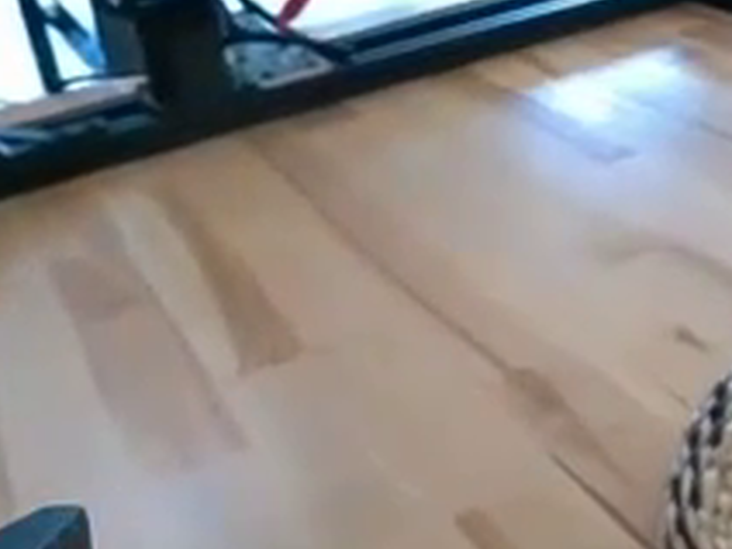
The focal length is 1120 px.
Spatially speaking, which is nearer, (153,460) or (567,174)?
(153,460)

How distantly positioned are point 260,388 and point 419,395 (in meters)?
0.067

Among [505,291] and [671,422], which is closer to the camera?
[671,422]

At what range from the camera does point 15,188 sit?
0.699 metres

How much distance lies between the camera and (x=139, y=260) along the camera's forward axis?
58.2cm

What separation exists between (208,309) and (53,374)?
7.6 centimetres

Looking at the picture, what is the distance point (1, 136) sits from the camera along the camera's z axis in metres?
0.696

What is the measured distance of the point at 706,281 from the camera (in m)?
0.473

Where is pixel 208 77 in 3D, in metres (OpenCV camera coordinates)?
(-0.097, -0.121, 0.722)

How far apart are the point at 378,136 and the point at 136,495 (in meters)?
0.334

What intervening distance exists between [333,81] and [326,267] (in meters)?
0.243

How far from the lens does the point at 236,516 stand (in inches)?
15.19

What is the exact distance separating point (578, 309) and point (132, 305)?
212 millimetres

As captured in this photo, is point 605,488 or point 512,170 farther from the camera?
point 512,170

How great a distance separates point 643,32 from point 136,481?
20.57 inches

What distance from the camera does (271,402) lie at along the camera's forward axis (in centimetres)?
44.6

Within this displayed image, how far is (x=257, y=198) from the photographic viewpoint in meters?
0.632

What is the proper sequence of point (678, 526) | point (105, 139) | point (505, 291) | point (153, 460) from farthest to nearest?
point (105, 139) → point (505, 291) → point (153, 460) → point (678, 526)

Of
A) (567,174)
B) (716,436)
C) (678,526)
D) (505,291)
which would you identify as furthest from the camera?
(567,174)

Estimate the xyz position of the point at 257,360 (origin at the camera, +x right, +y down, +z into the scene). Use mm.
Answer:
(-45, 37, 475)

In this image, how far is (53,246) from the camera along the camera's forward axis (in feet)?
2.031

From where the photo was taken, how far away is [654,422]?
15.43 inches

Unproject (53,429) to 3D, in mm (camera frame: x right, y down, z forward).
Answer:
(-126, 63, 455)
